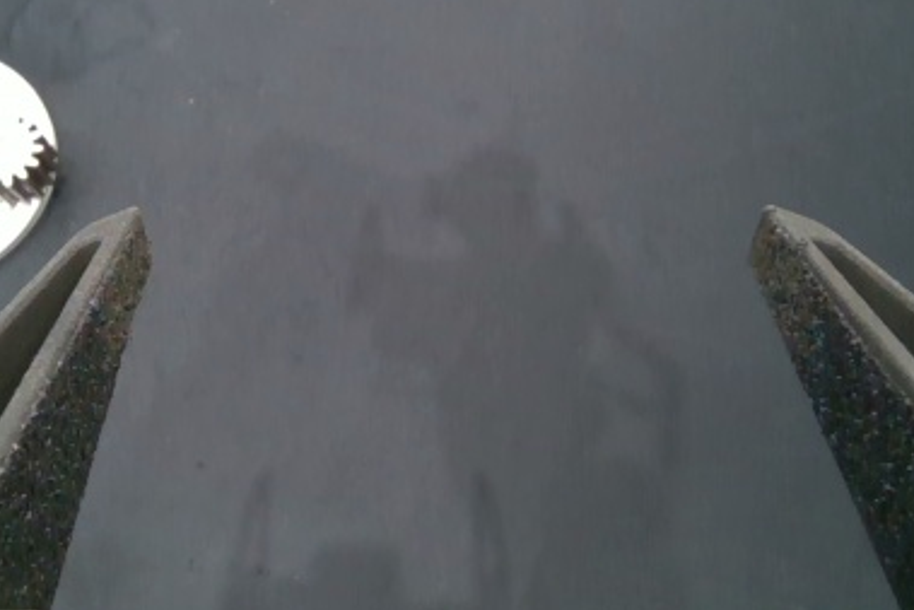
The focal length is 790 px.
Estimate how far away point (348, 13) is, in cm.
45.8
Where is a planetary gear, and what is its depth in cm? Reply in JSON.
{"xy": [10, 157], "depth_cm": 39.3}
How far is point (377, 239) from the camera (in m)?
0.418
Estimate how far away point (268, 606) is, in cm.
36.3
